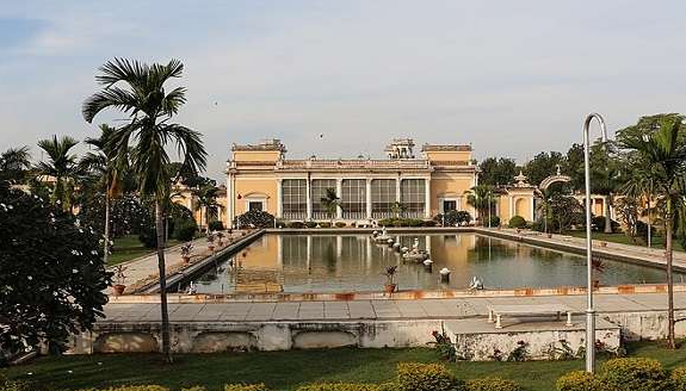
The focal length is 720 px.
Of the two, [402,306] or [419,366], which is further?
[402,306]

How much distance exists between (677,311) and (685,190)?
8.22 feet

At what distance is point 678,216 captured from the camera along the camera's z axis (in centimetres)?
1210

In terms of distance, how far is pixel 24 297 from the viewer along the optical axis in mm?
8456

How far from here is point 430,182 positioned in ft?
219

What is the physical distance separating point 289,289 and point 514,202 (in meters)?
47.5

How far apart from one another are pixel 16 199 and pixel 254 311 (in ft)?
19.9

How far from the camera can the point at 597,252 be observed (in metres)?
31.6

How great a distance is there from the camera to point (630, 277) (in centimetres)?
2347

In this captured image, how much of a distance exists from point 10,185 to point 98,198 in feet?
92.6

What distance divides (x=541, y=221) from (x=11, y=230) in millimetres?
48780

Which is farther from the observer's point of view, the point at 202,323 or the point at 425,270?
the point at 425,270

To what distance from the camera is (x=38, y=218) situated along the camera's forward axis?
29.9 feet

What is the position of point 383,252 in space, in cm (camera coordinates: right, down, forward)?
(201, 280, 3561)

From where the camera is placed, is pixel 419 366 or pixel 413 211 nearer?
pixel 419 366

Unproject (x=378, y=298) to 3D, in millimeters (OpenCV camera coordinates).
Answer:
(791, 2279, 15906)

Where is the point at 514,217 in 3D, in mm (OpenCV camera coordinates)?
(13676, 1758, 57158)

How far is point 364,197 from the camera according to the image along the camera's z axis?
65.8 meters

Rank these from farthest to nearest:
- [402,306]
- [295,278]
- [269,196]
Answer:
1. [269,196]
2. [295,278]
3. [402,306]

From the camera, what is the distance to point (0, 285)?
8154mm

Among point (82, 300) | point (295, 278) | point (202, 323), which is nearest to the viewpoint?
point (82, 300)

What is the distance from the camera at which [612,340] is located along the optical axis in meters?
11.4

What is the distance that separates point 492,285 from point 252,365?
13.0 metres
